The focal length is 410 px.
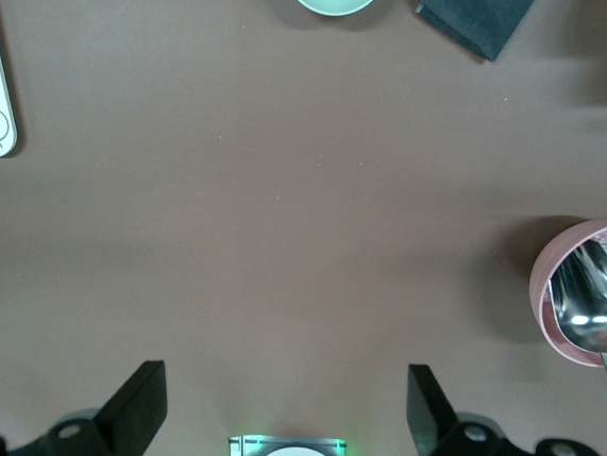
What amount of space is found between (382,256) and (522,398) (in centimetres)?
33.5

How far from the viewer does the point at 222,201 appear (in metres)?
0.556

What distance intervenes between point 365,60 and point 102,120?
33.9 cm

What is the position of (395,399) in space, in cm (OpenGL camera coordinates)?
(14.6, -27.1, -64.7)

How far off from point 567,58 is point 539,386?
478 mm

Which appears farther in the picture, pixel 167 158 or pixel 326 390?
pixel 326 390

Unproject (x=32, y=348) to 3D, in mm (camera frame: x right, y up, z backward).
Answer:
(-417, -185, -644)

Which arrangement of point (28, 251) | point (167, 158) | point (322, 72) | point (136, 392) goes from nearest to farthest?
point (136, 392) < point (322, 72) < point (167, 158) < point (28, 251)

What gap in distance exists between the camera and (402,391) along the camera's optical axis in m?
0.642

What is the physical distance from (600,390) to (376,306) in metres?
0.386

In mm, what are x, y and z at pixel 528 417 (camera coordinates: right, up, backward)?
(363, -305, -647)

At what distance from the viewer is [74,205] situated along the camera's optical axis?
56.7cm

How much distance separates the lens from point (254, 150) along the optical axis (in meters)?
0.532

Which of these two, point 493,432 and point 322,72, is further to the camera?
point 322,72

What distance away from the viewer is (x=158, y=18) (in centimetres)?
48.8

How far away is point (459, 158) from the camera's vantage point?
1.720ft

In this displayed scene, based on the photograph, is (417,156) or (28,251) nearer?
(417,156)

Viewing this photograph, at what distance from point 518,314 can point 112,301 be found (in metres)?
0.596

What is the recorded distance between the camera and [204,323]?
61.7cm

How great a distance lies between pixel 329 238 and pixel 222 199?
0.502ft

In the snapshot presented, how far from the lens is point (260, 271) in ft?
1.924

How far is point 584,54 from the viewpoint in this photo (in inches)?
18.82

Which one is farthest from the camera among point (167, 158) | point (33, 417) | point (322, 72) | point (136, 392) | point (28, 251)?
point (33, 417)
